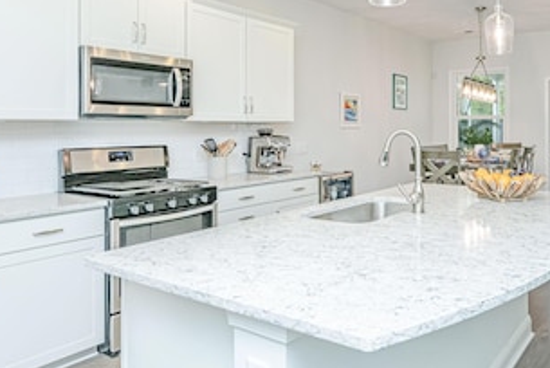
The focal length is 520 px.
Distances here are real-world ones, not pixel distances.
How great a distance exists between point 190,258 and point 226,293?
1.27ft

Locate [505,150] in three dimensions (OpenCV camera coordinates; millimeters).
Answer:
(2442, -347, 5166)

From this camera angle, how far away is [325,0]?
5322 millimetres

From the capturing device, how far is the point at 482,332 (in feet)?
7.65

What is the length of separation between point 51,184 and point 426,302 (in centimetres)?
284

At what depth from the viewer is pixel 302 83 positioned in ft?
17.2

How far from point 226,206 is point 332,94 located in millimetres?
2411

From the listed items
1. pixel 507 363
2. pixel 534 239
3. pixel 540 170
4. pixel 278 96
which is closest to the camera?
pixel 534 239

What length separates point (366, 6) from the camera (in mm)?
5515

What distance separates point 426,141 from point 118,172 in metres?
5.37

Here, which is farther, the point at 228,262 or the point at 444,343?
the point at 444,343

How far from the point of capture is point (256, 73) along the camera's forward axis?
14.1ft

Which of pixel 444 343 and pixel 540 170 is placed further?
pixel 540 170

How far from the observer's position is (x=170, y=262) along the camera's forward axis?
1625 mm

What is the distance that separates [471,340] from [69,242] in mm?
2068

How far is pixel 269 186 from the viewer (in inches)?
162

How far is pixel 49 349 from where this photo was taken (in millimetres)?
2931

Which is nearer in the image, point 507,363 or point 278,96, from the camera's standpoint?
point 507,363

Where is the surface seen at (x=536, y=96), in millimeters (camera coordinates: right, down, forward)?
(3677, -1218, 6746)

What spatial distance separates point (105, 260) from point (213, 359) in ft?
1.50

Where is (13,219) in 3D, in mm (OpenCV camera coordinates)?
(-1213, 150, 2712)

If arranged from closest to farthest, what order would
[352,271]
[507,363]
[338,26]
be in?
[352,271] → [507,363] → [338,26]

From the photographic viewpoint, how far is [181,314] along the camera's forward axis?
5.26 feet
